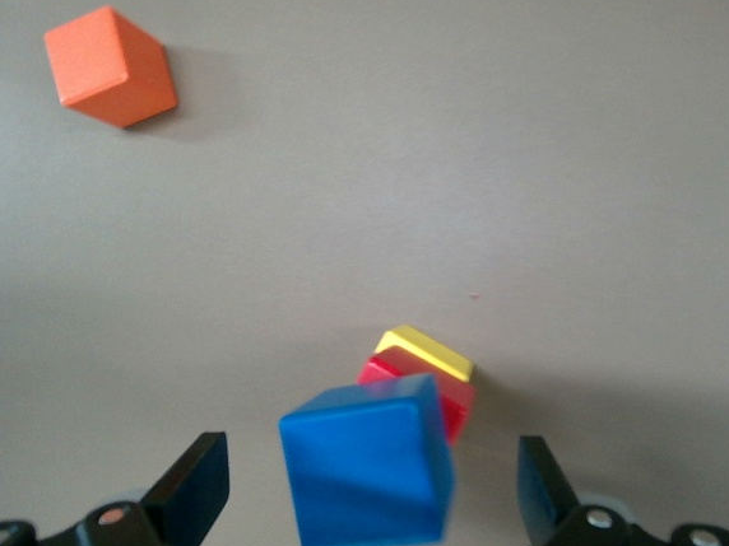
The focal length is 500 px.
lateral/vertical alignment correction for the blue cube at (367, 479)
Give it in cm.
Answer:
Aiming the tool tip at the blue cube at (367, 479) without moving forward requires 0.4 cm left and 1.0 cm down.
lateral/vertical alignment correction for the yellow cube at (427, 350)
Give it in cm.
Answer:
Aiming the tool tip at the yellow cube at (427, 350) without moving forward requires 2.1 cm right and 0.1 cm up.
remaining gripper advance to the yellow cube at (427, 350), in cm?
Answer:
Depth-wise, along the approach, the yellow cube at (427, 350) lies in front of the fingers by 11.4 cm.
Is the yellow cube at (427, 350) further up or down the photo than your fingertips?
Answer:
The yellow cube at (427, 350) is further up in the photo.
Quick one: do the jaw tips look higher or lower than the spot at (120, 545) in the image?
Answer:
The jaw tips are higher in the image.
